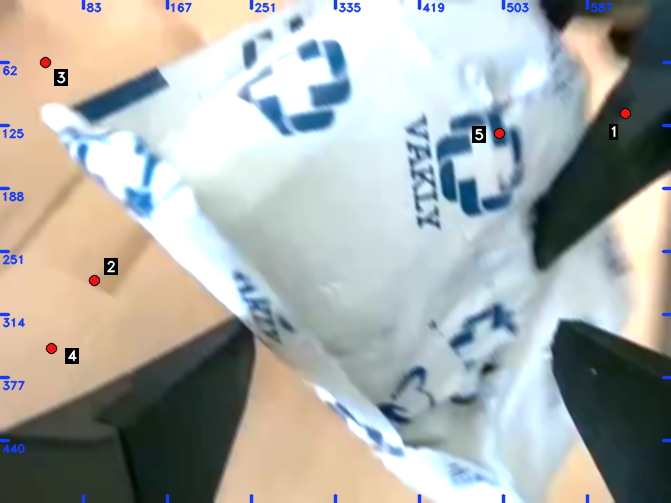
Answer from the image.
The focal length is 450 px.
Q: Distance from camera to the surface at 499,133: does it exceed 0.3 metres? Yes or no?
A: No.
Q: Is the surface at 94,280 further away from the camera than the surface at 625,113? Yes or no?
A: Yes.
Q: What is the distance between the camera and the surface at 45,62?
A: About 0.241 metres.
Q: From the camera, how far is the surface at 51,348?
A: The camera is 0.202 metres from the surface at 51,348.
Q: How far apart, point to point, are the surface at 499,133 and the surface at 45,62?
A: Looks like 0.243 metres.
